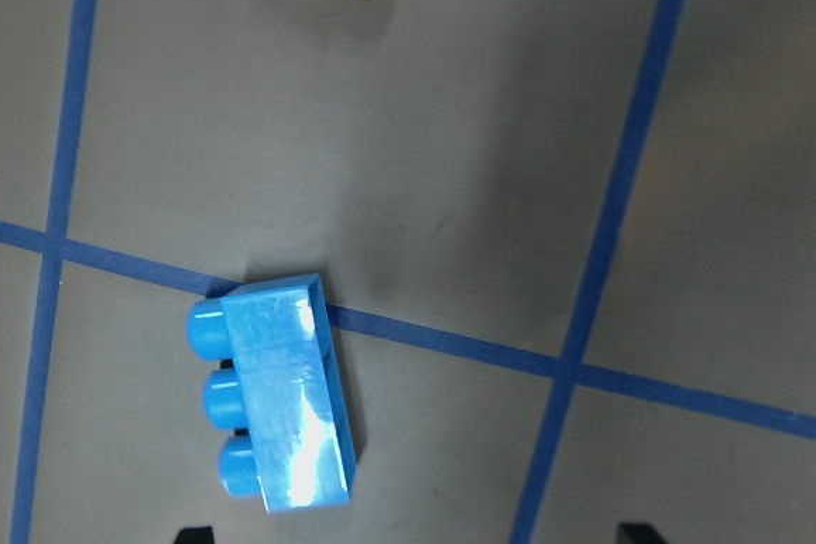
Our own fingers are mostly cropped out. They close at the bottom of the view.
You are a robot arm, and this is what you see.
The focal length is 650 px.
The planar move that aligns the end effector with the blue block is 1.9 inches left and 0.3 inches up.
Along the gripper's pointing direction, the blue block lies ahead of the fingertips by 4.1 inches.
